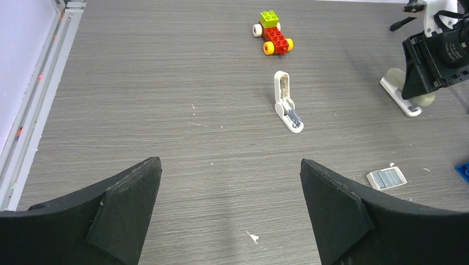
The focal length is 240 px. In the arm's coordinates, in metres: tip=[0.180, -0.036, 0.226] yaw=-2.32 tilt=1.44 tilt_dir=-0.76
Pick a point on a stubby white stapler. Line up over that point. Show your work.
Stubby white stapler: pixel (285, 111)
Where the gripper would land: (216, 229)
Offset right in the image ≈ 0.117 m
Offset up in the image ≈ 0.200 m
Image right, in the arm's axes = (cos(yaw), sin(yaw)) = (cos(-2.32), sin(-2.32)) = (-0.681, -0.732)
Image up, in the arm's axes = (-sin(yaw), cos(yaw)) = (0.732, -0.681)
Move = offset right × image right + offset up × image up = 0.117 × (-0.681, -0.732) + 0.200 × (0.732, -0.681) = (0.067, -0.222) m
Target = tip + move = (0.180, -0.036) + (0.067, -0.222) = (0.247, -0.258) m
Distance to move = √(0.067² + (-0.222)²) = 0.232 m
Lined up before the move (within 0.02 m)? 0.232 ≥ 0.02, so no
